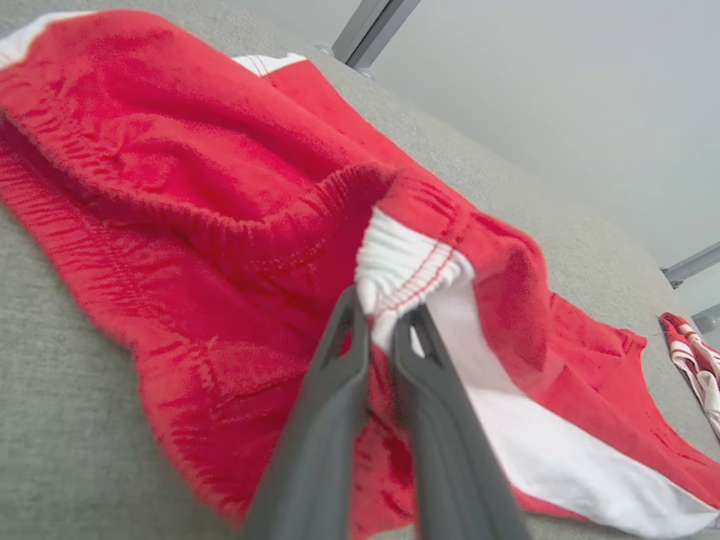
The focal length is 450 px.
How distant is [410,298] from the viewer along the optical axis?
94mm

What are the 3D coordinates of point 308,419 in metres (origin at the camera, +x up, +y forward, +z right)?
(-0.023, 0.070, -0.008)

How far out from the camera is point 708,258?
1172 mm

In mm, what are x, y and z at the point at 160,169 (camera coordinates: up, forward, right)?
(33, 152, -65)

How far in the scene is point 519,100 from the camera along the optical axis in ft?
2.357

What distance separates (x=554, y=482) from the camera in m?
0.176

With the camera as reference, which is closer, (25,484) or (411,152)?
(25,484)

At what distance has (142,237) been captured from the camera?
142 millimetres

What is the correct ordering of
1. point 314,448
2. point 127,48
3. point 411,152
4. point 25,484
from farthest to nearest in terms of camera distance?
point 411,152
point 127,48
point 25,484
point 314,448

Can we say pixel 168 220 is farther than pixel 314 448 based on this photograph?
Yes

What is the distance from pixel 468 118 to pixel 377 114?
0.492 meters

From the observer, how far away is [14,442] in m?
0.107

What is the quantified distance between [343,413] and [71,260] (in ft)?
0.342

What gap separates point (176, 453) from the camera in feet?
0.396

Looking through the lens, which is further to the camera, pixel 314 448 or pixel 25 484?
pixel 25 484

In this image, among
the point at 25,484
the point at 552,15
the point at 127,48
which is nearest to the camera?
the point at 25,484

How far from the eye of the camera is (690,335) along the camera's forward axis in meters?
0.400

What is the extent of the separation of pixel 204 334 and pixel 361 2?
57.0 centimetres

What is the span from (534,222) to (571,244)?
5.4 centimetres

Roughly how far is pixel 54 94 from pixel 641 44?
0.792 meters

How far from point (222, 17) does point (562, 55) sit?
1.892 feet

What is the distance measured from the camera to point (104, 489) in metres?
0.112

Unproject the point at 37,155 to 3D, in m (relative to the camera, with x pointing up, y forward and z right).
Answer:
(0.033, 0.135, -0.093)
